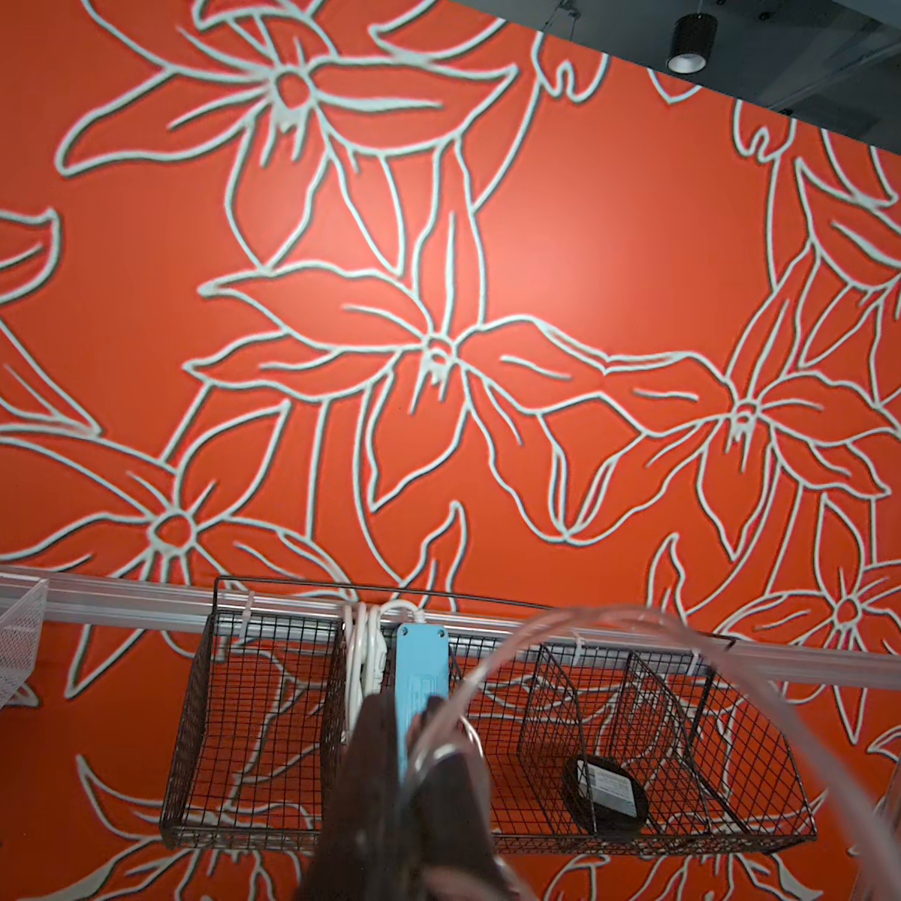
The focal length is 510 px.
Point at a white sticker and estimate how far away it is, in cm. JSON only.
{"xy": [609, 786], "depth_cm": 50.1}
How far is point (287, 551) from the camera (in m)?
0.491
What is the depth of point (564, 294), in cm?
49.7
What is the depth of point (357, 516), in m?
0.500
